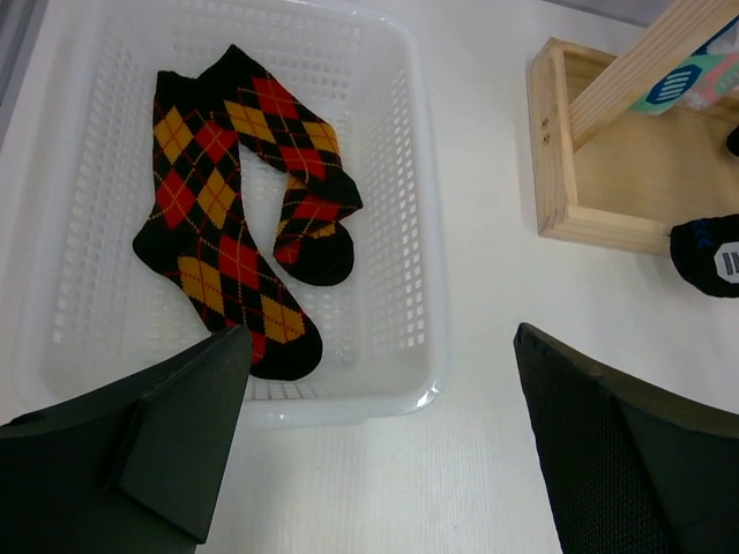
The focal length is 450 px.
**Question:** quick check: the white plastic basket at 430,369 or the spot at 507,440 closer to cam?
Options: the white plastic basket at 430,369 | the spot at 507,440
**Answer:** the white plastic basket at 430,369

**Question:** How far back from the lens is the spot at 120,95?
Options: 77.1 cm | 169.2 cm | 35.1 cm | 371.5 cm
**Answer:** 35.1 cm

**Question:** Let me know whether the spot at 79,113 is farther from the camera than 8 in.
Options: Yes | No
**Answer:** Yes

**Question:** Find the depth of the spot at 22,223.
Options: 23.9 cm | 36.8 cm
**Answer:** 36.8 cm

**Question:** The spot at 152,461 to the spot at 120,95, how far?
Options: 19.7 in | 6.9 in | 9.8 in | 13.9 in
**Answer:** 13.9 in

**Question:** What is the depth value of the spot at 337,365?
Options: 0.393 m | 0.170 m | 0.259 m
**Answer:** 0.393 m

